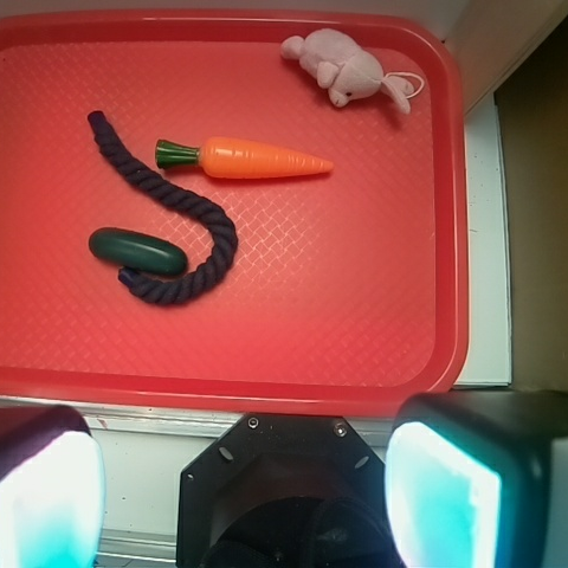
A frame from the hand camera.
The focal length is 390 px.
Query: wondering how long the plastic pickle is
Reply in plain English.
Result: In real life, the plastic pickle is about 75 millimetres long.
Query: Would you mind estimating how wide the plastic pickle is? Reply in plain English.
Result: For the plastic pickle, the width is 25 millimetres.
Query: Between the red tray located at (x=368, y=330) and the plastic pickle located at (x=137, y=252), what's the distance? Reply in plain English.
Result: The segment joining the red tray and the plastic pickle has a length of 175 millimetres.
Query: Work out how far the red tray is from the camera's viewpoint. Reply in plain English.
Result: In this image, the depth of the red tray is roughly 282 millimetres.
